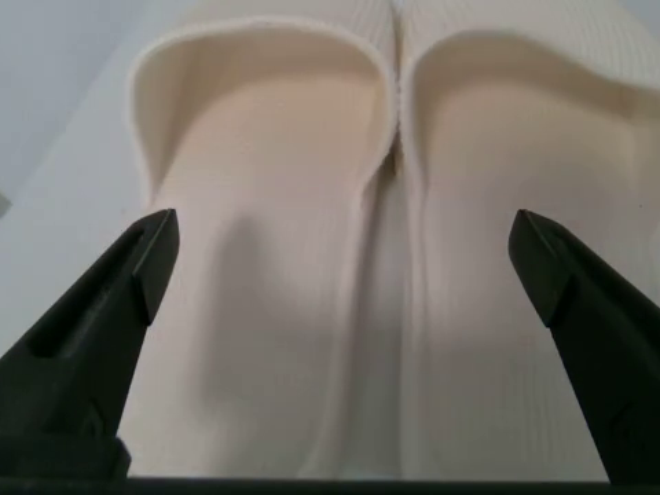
Depth estimate for the point at (x=322, y=455), please.
=> It's roughly 14.1 centimetres from the lens.
If you stretched a string from the point at (x=572, y=103) straight to the point at (x=422, y=227), how long would it be?
=> Somewhere around 8.7 centimetres.
Distance, the point at (x=486, y=343) to the point at (x=10, y=271)?
=> Somewhere around 18.3 centimetres.
I'm trying to tell which is farther from the camera, the point at (x=572, y=103) or the point at (x=486, y=343).
=> The point at (x=572, y=103), by depth.
please estimate depth for the point at (x=422, y=227)
=> Roughly 16.8 centimetres from the viewpoint.
How much is the distance from the point at (x=15, y=220) to the point at (x=322, y=455)?
=> About 16.1 centimetres.
